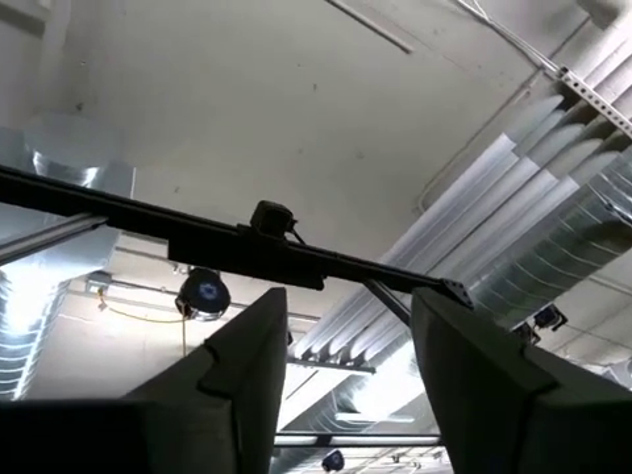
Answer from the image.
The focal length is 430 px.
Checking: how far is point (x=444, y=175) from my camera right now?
8.1 feet

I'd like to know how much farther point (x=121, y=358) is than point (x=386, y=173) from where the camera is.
2.2 feet

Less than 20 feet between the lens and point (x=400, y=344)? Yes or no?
yes

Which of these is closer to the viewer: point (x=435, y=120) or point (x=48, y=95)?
point (x=48, y=95)

